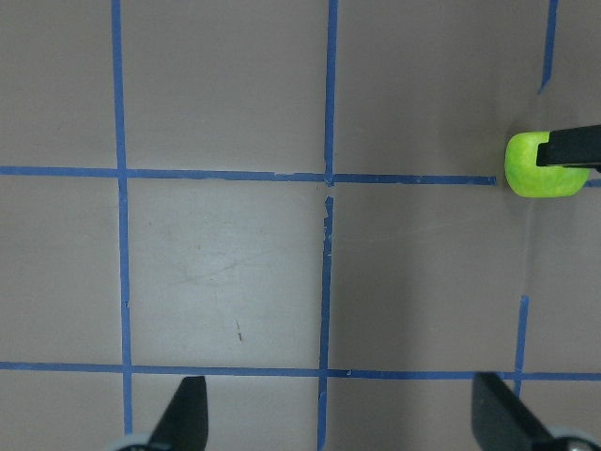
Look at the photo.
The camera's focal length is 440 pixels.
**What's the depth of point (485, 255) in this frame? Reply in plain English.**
The z-distance from the camera to point (485, 255) is 513mm.

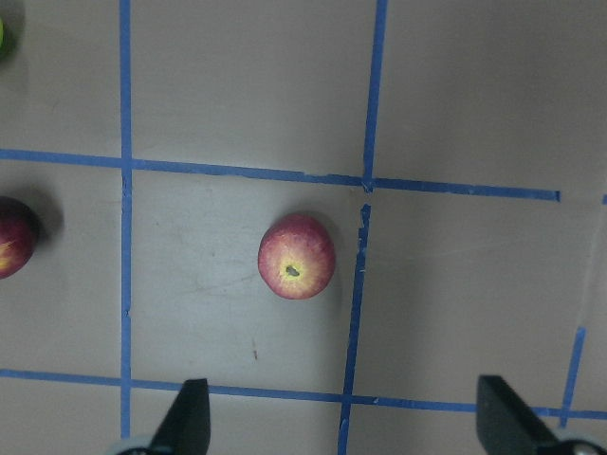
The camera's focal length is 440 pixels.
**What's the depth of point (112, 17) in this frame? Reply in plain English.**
The z-distance from the camera to point (112, 17) is 409mm.

